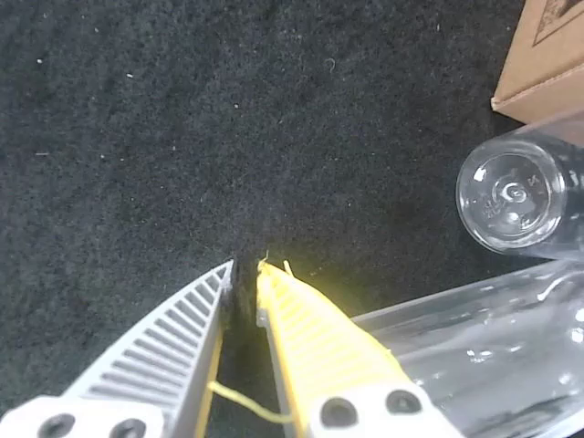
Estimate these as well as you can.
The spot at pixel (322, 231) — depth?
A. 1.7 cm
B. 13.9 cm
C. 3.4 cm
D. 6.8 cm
B
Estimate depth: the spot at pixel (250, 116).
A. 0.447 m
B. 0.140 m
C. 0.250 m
B
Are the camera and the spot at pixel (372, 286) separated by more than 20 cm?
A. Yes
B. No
B
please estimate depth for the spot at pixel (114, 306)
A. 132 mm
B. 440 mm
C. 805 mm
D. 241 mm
A
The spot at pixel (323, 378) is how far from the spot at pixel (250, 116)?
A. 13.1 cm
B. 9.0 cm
B
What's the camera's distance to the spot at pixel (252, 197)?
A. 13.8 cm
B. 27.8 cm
A
